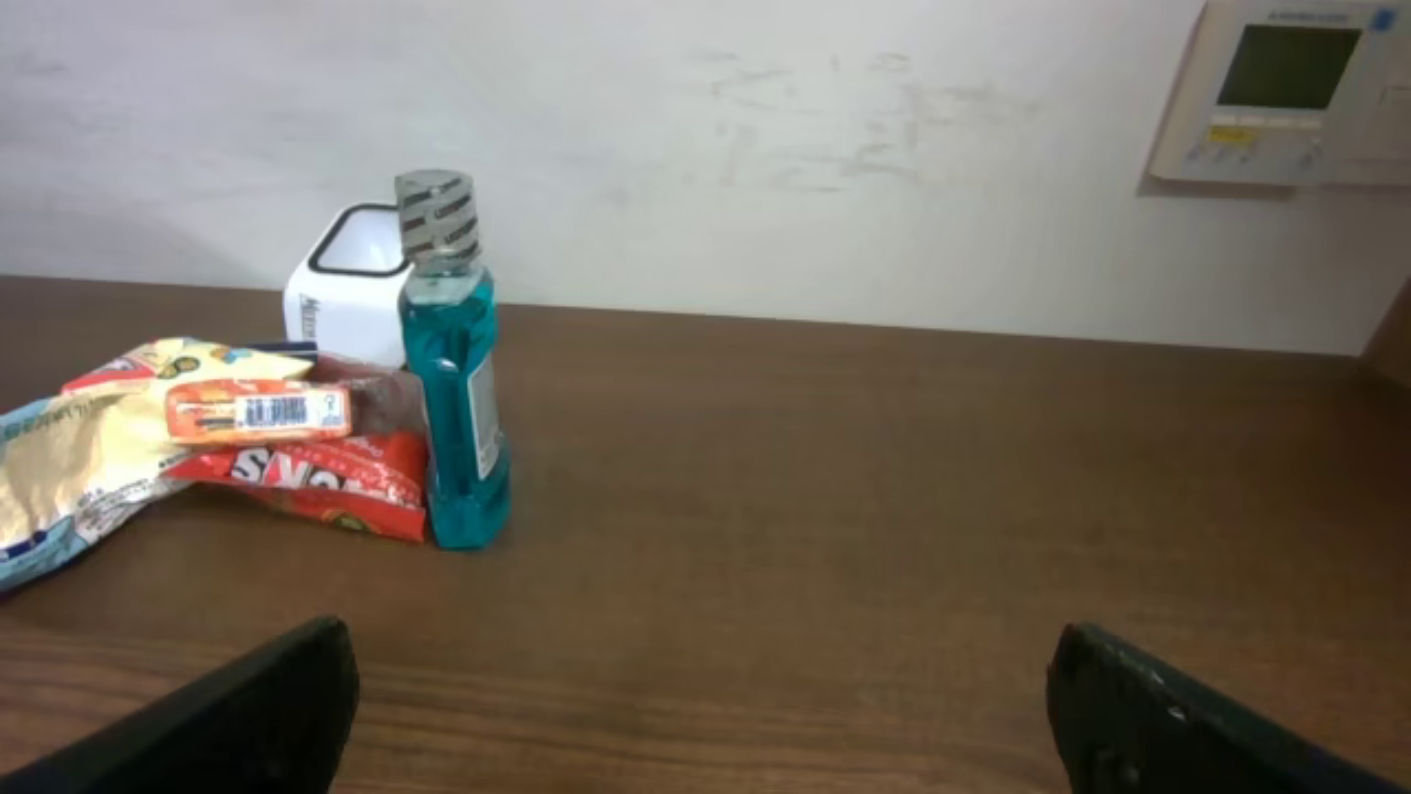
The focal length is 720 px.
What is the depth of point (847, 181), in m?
0.578
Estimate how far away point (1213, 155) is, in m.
0.553
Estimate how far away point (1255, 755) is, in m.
0.061
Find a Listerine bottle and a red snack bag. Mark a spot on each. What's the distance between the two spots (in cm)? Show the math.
Listerine bottle: pixel (448, 294), depth ≈ 30.1 cm
Red snack bag: pixel (345, 481), depth ≈ 34.7 cm
Difference across the image ≈ 10.8 cm
Depth difference = 34.7 − 30.1 = 4.6 cm
Distance = √(difference across the image² + depth difference²) = √(10.8² + 4.6²) = 11.7 cm
